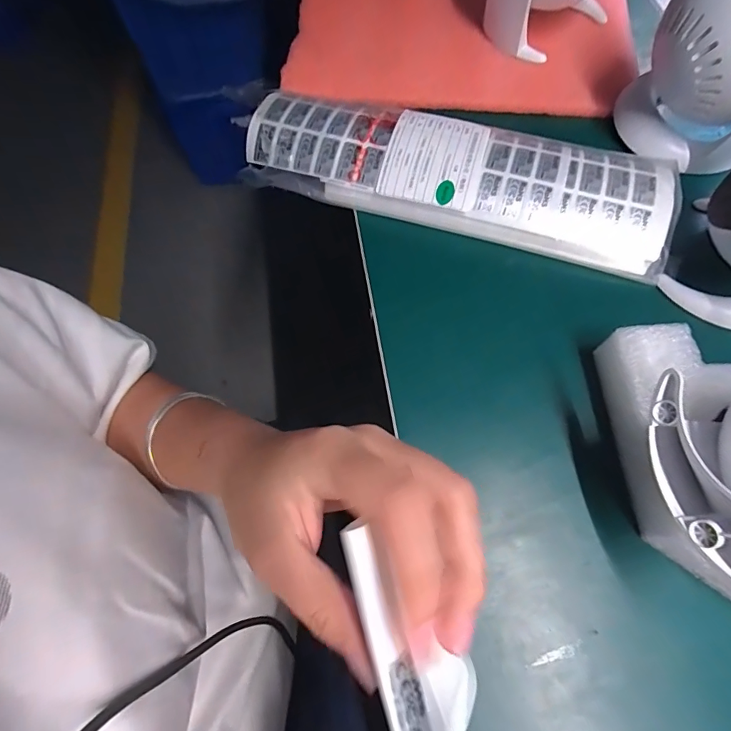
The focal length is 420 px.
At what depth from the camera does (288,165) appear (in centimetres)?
35.1

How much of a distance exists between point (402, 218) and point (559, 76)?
24.9cm

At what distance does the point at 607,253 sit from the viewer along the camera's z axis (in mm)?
317

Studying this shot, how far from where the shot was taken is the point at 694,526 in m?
0.195

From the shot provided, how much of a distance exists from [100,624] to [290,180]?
0.328 meters

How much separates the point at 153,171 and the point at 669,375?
168.7 cm

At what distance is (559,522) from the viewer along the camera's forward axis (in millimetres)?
257

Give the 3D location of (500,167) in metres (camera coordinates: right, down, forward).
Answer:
(0.104, -0.153, 0.327)

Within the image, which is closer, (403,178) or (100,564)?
(100,564)

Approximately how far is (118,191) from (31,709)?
1.773 m

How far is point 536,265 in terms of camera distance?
32.5 centimetres

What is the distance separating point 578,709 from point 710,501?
0.426 ft

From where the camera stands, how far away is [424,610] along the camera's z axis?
0.363 feet

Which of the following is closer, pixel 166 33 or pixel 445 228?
pixel 445 228

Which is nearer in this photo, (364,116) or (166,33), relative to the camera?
(364,116)

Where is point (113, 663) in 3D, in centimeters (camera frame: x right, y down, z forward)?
(-11.3, 13.3, 18.9)

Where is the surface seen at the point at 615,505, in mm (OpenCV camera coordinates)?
(154, 86, 259)

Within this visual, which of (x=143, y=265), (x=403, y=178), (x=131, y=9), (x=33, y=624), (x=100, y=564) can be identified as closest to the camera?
(x=33, y=624)

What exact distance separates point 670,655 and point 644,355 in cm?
16.6

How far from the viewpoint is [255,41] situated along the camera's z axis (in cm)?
98.3

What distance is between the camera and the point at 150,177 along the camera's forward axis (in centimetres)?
150.1

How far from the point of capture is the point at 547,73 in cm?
42.2

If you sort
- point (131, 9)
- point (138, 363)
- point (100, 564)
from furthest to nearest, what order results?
point (131, 9), point (138, 363), point (100, 564)
